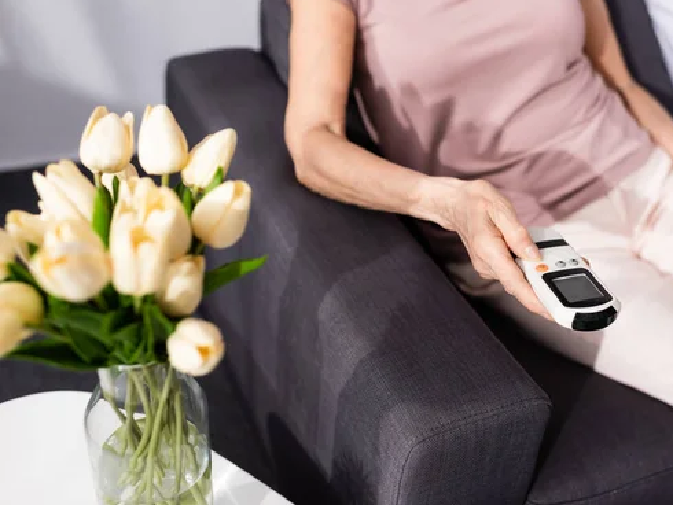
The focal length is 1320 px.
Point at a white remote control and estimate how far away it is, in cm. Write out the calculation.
Position in the image: (567, 284)
Endpoints: (529, 232), (603, 328)
Span in the image = √((603 - 529)² + (328 - 232)²) = 121 px
Real span ≈ 11.5 cm
Depth = focal length × real span / span in the image = 1320 × 11.5 / 121 = 125.5 cm
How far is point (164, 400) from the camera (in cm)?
106.8
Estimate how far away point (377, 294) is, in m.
1.335
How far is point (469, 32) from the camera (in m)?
1.504
